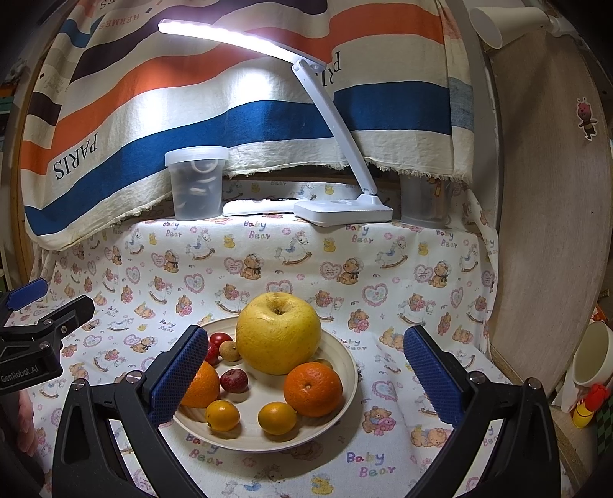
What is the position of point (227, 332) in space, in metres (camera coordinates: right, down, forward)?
(-0.101, 0.094, 0.277)

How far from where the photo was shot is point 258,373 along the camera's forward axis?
22.2 cm

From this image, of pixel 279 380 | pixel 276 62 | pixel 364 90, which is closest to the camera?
pixel 279 380

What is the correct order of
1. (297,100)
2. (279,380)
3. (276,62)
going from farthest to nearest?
(297,100), (276,62), (279,380)

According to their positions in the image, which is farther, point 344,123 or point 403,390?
point 344,123

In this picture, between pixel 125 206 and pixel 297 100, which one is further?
pixel 297 100

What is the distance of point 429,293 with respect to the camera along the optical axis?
0.29 m

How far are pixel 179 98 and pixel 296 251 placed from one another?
33.5 centimetres

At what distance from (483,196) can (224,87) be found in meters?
0.45

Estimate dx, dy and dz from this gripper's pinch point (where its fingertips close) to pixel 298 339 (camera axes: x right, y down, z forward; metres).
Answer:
(-0.008, 0.036, 0.074)

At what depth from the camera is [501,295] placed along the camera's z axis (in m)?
0.26

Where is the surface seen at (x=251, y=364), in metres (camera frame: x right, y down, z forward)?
(-0.054, 0.104, 0.210)

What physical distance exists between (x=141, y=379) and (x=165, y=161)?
0.33 m

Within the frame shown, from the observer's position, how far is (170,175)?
30.2cm

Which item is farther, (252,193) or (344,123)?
(252,193)

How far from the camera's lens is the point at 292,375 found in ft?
0.59

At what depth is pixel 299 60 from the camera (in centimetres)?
21.7

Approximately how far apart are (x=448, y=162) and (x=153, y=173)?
41.5 cm

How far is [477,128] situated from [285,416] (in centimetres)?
46.7

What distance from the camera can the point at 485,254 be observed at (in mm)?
287

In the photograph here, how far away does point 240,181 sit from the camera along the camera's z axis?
15.93 inches

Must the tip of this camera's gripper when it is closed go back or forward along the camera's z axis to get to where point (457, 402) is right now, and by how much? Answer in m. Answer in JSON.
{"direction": "back", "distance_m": 0.074}

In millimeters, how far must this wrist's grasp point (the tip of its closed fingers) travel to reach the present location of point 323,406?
86

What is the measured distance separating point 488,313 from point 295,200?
343mm

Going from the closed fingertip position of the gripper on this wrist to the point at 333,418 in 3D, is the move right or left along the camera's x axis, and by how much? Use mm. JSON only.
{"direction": "right", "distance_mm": 21}

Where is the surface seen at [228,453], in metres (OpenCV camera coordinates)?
(-0.062, 0.155, 0.131)

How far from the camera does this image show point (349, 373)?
209mm
